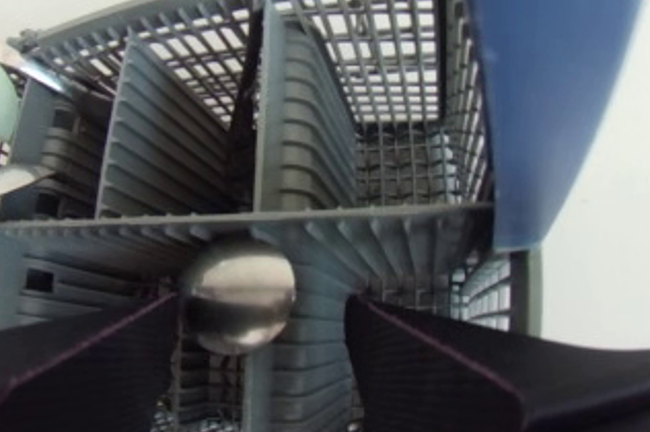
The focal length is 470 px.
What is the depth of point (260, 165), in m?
0.119
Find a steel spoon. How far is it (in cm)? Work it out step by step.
Pixel: (239, 291)
Edges: (228, 244), (252, 348)
Apparent size = sqrt((252 - 228)**2 + (348 - 244)**2) = 107 px
Physical size ~ 2.5 cm
Depth = focal length * physical size / apparent size = 470 * 2.5 / 107 = 11.0 cm
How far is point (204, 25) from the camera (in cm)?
14.6
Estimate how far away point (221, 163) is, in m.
0.193
